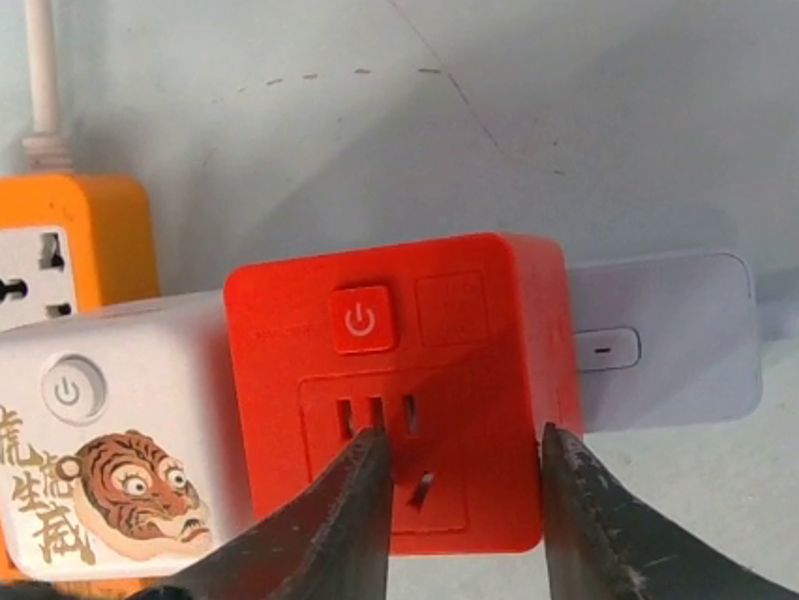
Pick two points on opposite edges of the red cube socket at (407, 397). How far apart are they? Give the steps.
Actual size: about 5.7 cm
Opposite edges: (391, 247), (425, 554)
Size in the image = sqrt((425 - 391)^2 + (554 - 247)^2) = 309 px
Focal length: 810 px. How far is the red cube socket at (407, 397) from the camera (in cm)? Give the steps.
Distance = focal length * actual size / size in the image = 810 * 5.7 / 309 = 14.9 cm
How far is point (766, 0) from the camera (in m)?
0.209
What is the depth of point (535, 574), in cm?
24.8
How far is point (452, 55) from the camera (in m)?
0.225
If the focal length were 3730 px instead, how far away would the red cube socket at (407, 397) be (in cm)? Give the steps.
Distance = focal length * actual size / size in the image = 3730 * 5.7 / 309 = 68.8 cm
